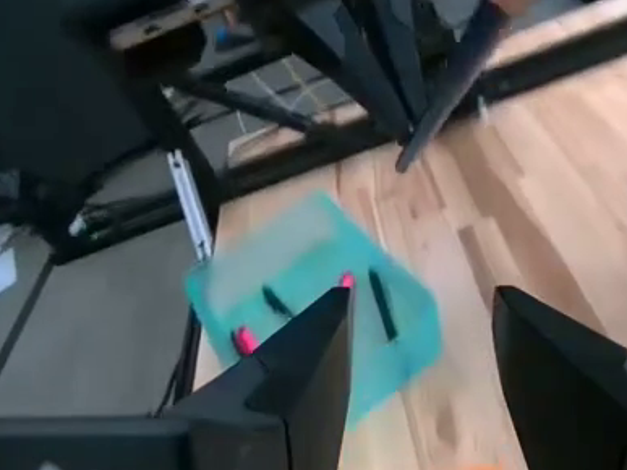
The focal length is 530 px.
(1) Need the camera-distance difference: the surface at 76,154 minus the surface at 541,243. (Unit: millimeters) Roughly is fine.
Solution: 2717
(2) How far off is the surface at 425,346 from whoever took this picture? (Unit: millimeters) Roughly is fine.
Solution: 459
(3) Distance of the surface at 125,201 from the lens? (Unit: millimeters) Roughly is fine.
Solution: 938
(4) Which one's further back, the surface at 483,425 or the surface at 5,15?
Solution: surface at 5,15
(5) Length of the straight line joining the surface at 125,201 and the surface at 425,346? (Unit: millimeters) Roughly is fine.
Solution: 654
